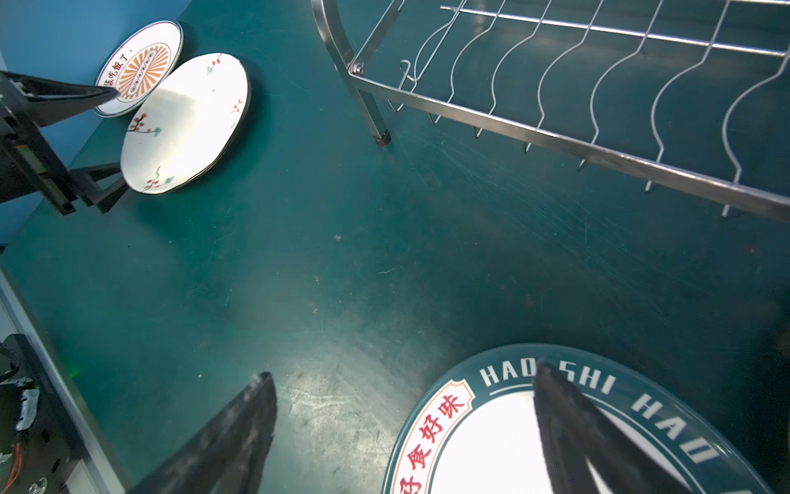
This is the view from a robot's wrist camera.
Question: Should you shift left or right to be lined up with the white plate at (182, 126)? Reply in plain English.
Answer: My answer: left.

Question: Along the approach axis only, how far from the fingertips to the white plate at (182, 126)? Reply in plain English.
Answer: About 33 cm.

Question: in gripper frame, up/down to the white plate at (182, 126)? Reply in plain English.
Answer: Moving 4 cm up aligns it.

